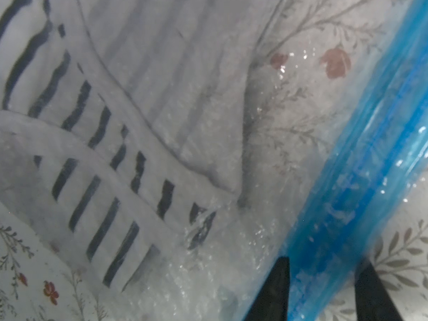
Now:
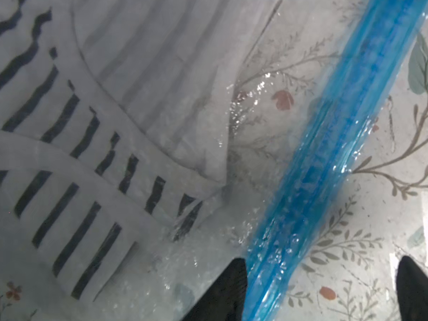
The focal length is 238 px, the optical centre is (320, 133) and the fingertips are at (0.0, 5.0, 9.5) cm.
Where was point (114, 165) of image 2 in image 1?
[125, 160]
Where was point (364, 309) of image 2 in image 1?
out of view
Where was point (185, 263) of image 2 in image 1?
[200, 274]
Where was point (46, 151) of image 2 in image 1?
[66, 141]
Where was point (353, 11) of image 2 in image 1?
out of view
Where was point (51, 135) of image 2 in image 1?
[70, 122]
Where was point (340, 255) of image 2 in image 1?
[419, 282]
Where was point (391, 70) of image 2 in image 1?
out of view
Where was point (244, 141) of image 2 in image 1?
[284, 122]
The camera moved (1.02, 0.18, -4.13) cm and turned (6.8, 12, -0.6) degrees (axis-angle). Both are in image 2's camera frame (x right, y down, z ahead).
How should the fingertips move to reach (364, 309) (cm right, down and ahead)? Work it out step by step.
Same point in image 1: out of view, so can't triangulate
Depth ≈ 13.4 cm
Right of the camera ≈ 2.5 cm
Down from the camera ≈ 9.3 cm
From the fingertips = (right, down, depth) - fingertips = (2.5, 9.3, 13.4) - (0.0, 5.0, 9.5) = (2.5, 4.3, 3.9) cm
Between the fingers? no
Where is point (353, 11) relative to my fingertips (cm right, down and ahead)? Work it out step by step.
Same point in image 1: out of view, so can't triangulate
Depth ≈ 13.0 cm
Right of the camera ≈ 1.8 cm
Down from the camera ≈ -6.3 cm
From the fingertips = (right, down, depth) - fingertips = (1.8, -6.3, 13.0) - (0.0, 5.0, 9.5) = (1.8, -11.3, 3.5) cm
Between the fingers? no
